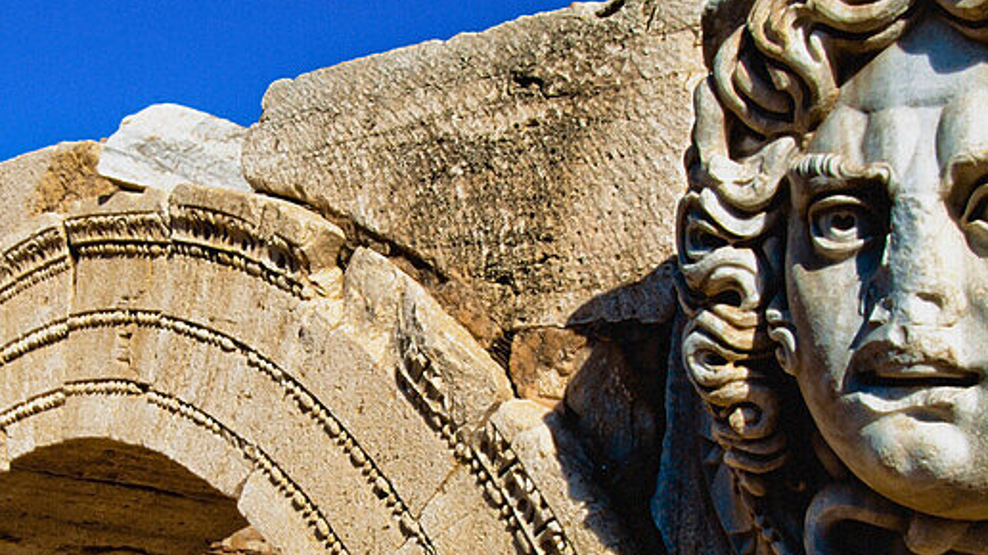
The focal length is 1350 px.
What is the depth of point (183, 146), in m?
2.969
